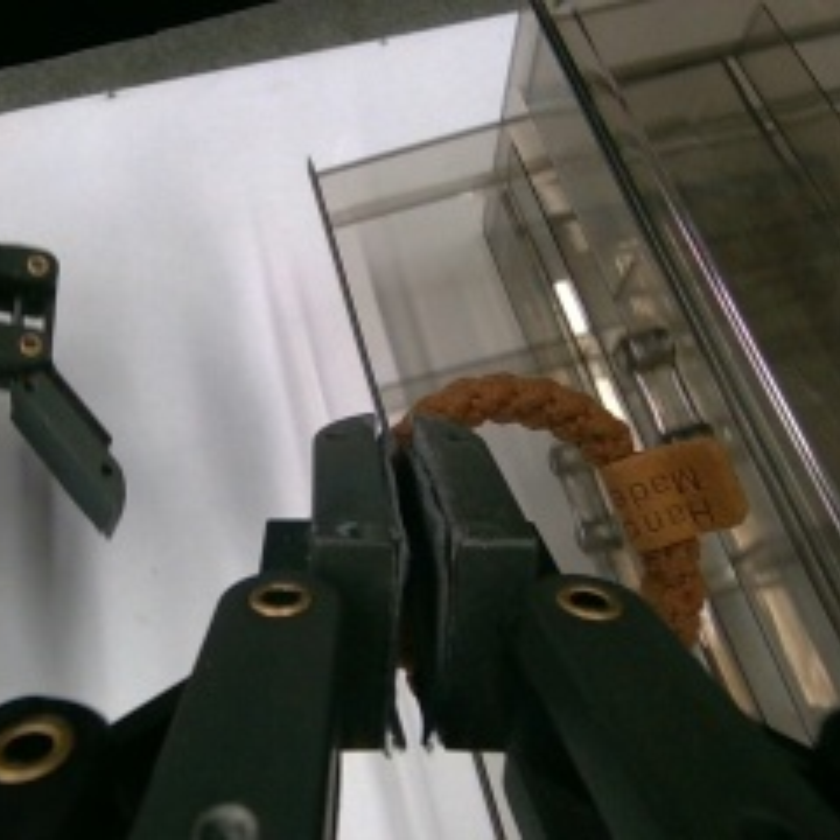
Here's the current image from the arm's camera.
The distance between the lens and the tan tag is 8.9 centimeters.
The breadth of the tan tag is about 1.4 centimeters.
